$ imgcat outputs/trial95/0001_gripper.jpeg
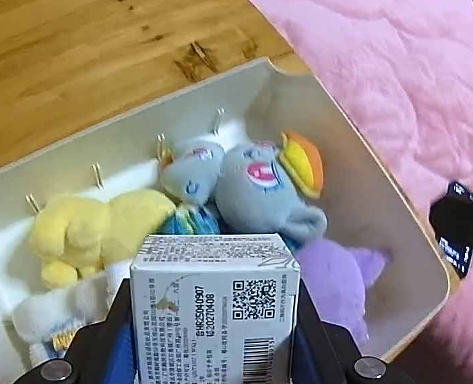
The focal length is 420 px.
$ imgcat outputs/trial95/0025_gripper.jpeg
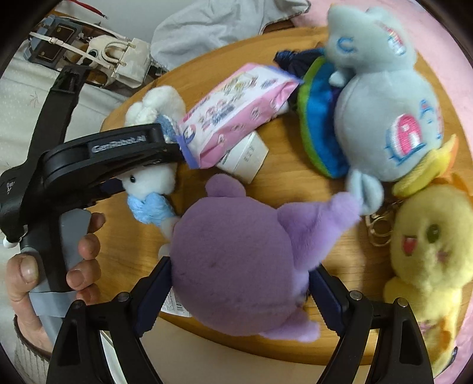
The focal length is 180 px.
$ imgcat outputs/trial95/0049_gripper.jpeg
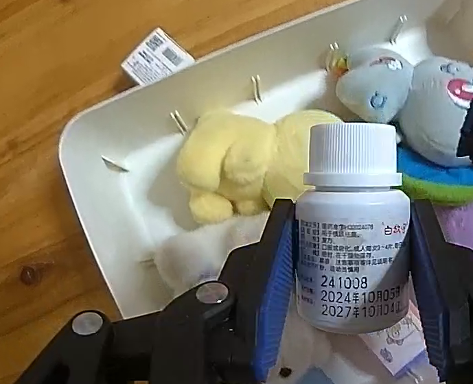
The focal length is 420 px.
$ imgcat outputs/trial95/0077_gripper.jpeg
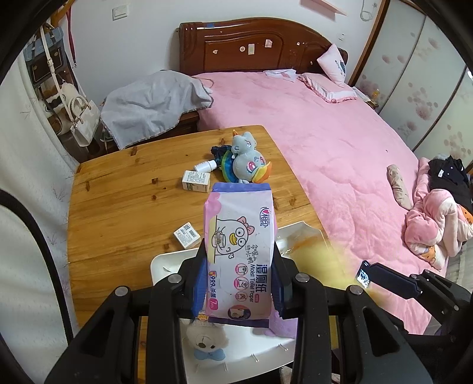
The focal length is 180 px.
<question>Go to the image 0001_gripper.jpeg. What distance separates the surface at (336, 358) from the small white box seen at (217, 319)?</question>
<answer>3.0 cm.</answer>
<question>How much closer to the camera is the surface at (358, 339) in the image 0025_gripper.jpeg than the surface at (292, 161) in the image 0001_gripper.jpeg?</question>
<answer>27.4 cm.</answer>
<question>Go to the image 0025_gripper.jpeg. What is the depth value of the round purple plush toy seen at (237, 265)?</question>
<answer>9.2 cm.</answer>
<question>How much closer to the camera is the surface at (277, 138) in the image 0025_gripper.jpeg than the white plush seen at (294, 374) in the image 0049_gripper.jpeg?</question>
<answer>5.4 cm.</answer>
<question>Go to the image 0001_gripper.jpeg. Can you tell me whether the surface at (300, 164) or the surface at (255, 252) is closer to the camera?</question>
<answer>The surface at (255, 252).</answer>
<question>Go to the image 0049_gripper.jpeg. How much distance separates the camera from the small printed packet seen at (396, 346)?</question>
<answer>24.5 cm.</answer>
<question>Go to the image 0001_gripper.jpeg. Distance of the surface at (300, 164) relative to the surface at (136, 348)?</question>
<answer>23.8 cm.</answer>
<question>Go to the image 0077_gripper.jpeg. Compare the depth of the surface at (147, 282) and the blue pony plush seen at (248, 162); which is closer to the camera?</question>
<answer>The surface at (147, 282).</answer>
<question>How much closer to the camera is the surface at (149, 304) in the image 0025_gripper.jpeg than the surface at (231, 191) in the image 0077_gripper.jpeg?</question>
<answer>4.0 cm.</answer>
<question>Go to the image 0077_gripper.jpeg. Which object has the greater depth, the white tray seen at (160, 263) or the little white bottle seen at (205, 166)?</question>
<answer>The little white bottle.</answer>
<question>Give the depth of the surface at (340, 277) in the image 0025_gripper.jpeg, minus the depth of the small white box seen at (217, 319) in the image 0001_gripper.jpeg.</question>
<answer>3.5 cm.</answer>
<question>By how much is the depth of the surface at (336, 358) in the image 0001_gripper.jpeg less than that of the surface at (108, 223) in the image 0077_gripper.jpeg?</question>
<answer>25.1 cm.</answer>
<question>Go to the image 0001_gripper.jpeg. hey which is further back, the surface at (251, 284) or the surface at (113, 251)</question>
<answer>The surface at (113, 251).</answer>
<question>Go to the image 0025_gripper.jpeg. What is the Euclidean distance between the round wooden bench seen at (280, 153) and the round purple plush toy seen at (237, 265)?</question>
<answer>11.7 cm.</answer>
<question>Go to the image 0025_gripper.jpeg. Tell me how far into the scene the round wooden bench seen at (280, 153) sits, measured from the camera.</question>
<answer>16.5 cm.</answer>
